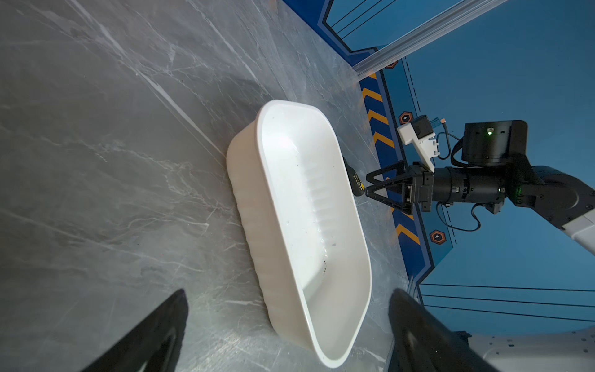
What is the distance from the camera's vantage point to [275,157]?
0.282 metres

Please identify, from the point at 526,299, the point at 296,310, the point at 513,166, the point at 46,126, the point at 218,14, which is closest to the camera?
the point at 46,126

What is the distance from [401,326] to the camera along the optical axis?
8.7 centimetres

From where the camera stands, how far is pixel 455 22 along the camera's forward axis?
2.053 ft

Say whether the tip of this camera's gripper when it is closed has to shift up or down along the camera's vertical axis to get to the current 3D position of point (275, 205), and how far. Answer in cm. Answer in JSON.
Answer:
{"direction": "up", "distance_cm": 3.4}

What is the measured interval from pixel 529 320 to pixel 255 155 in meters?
0.896

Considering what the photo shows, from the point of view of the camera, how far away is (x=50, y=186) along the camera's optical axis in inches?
4.78

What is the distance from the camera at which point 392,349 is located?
462 mm

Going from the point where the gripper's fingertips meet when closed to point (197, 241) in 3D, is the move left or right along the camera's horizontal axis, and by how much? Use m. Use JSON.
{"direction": "left", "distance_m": 0.080}

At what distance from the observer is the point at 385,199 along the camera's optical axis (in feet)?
1.219

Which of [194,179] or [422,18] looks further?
[422,18]

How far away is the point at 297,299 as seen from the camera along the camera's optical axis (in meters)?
0.175

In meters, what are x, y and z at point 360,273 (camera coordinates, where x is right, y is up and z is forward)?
(0.099, -0.120, 0.296)

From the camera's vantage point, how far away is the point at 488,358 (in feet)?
1.258

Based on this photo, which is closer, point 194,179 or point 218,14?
point 194,179

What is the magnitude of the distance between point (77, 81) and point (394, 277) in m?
0.695

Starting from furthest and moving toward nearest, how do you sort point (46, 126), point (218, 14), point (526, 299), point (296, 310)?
1. point (526, 299)
2. point (218, 14)
3. point (296, 310)
4. point (46, 126)

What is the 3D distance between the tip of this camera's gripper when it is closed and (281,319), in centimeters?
12.7

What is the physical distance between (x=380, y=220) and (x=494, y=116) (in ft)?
1.441

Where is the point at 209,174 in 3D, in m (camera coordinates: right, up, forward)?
(-0.079, 0.008, 0.202)

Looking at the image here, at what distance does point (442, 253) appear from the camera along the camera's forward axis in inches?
26.94

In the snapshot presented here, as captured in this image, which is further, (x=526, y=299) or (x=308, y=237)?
(x=526, y=299)

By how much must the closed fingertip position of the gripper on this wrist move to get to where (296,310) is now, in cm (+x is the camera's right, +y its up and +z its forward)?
(0.5, -5.1, 8.5)

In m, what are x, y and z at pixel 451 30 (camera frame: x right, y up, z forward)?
(0.498, 0.441, 0.645)

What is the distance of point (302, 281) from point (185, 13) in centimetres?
32.0

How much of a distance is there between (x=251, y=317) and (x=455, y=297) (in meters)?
0.773

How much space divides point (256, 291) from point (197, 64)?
0.229 m
